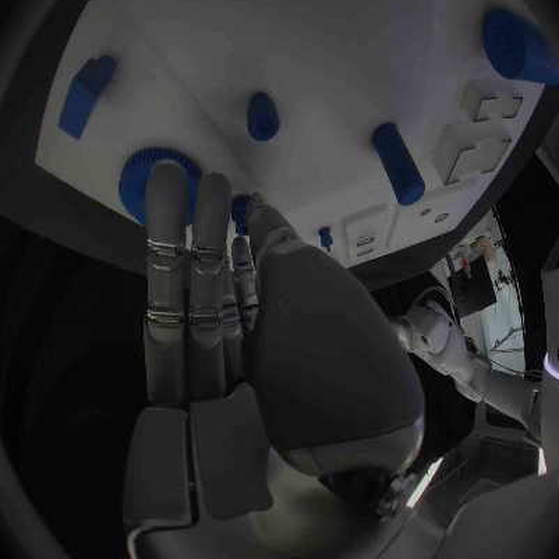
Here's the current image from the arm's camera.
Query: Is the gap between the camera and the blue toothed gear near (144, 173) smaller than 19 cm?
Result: Yes.
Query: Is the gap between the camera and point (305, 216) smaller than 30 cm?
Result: Yes.
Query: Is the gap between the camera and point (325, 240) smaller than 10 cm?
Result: No.
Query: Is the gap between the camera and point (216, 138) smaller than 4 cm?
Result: No.
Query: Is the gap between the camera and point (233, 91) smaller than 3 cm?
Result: No.
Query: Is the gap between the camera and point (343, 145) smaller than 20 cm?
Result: Yes.
